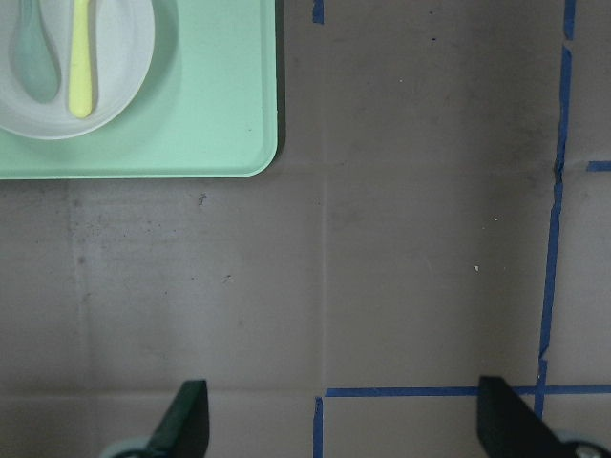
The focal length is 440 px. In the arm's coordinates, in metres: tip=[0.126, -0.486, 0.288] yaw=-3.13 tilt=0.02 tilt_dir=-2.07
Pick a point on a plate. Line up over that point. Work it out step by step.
Plate: at (121, 26)
Going straight down, the gripper lands at: (319, 262)
Gap right in the picture ≈ -0.179 m
Gap up in the picture ≈ 0.227 m
Picture right, in the arm's axes = (cos(yaw), sin(yaw)) = (cos(-3.13), sin(-3.13)) = (-1.000, -0.012)
Picture up, in the arm's axes = (-sin(yaw), cos(yaw)) = (0.012, -1.000)
Move = gap right · picture right + gap up · picture up = -0.179 · (-1.000, -0.012) + 0.227 · (0.012, -1.000) = (0.182, -0.225) m
Target = tip + move = (0.126, -0.486) + (0.182, -0.225) = (0.308, -0.711) m
Length of the move = √(0.182² + (-0.225)²) = 0.289 m
Already lined up (within 0.02 m)? 0.289 ≥ 0.02, so no
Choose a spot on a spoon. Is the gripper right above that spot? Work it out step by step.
Spoon: at (36, 71)
Going straight down, the gripper lands at: (319, 262)
Gap right in the picture ≈ -0.262 m
Gap up in the picture ≈ 0.189 m
Picture right, in the arm's axes = (cos(yaw), sin(yaw)) = (cos(-3.13), sin(-3.13)) = (-1.000, -0.012)
Picture up, in the arm's axes = (-sin(yaw), cos(yaw)) = (0.012, -1.000)
Move = gap right · picture right + gap up · picture up = -0.262 · (-1.000, -0.012) + 0.189 · (0.012, -1.000) = (0.264, -0.186) m
Target = tip + move = (0.126, -0.486) + (0.264, -0.186) = (0.390, -0.672) m
Length of the move = √(0.264² + (-0.186)²) = 0.323 m
Lined up (within 0.02 m)? 0.323 ≥ 0.02, so no
